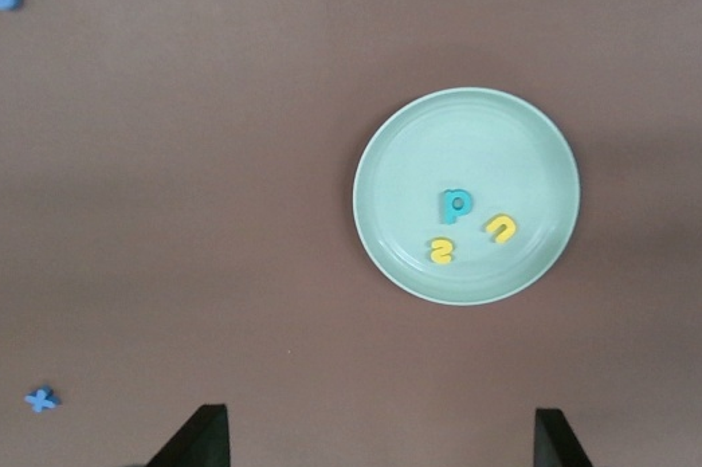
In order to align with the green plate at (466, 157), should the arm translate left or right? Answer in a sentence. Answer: To reach the green plate, the hand has to go right.
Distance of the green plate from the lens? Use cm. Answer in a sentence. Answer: Relative to the camera, the green plate sits at a depth of 46.4 centimeters.
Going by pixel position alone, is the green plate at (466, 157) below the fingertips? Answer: No.
